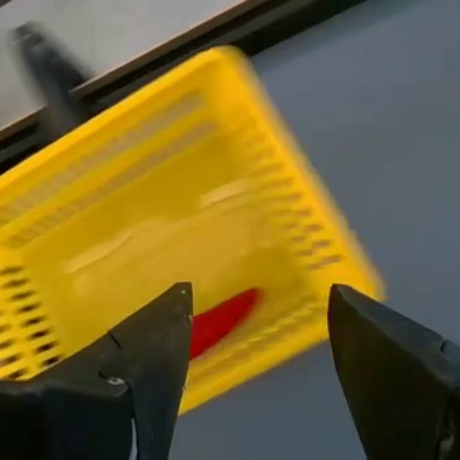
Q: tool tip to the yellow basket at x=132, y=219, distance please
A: around 12.0 centimetres
